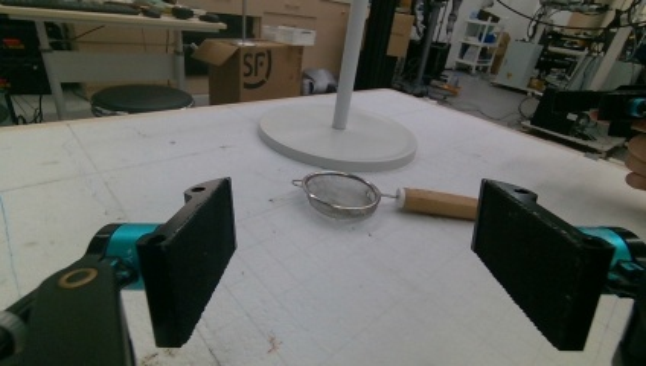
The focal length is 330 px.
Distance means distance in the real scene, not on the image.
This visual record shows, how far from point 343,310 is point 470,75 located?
549.5cm

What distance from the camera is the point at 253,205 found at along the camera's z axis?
0.281 m

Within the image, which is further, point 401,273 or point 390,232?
point 390,232

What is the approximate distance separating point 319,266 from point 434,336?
83 mm

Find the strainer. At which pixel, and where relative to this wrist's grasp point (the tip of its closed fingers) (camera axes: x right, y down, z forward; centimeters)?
(340, 195), offset (0.7, 0.5, 19.6)

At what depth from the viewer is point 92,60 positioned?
5.358ft

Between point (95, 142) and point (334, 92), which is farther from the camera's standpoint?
point (334, 92)

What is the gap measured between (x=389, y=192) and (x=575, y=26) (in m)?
4.686

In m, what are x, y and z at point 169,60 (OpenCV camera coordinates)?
(-0.862, -0.690, 1.848)

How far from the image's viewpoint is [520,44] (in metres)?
4.047

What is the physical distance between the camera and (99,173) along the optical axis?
11.48 inches

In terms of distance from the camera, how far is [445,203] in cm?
29.6

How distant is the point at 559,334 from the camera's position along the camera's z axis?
0.230ft

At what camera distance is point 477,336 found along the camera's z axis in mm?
193

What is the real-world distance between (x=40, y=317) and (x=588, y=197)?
0.490m

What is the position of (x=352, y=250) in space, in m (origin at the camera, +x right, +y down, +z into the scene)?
(0.022, 0.050, 0.246)

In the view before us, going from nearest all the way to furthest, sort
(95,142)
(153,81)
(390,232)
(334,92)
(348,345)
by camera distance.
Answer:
(348,345) → (390,232) → (95,142) → (153,81) → (334,92)

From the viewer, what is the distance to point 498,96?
384.1cm
